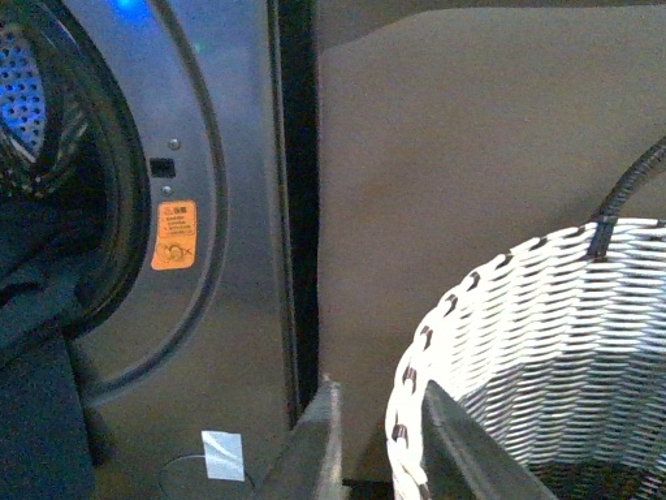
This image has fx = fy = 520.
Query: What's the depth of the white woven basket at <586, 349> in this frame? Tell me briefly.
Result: Around 43.9 cm.
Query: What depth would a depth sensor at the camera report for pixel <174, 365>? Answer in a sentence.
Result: Pixel <174, 365> sits about 47.4 cm away.
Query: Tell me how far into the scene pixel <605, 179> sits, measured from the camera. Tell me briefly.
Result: Depth: 38.4 cm.
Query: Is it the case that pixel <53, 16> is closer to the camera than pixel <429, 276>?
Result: yes
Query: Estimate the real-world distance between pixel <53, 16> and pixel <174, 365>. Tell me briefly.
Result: Best guess: 29.4 cm.
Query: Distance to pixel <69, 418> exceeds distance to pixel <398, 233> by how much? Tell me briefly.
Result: By about 8.7 cm.
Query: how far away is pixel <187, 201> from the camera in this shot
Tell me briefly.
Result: 39.8 cm, roughly.
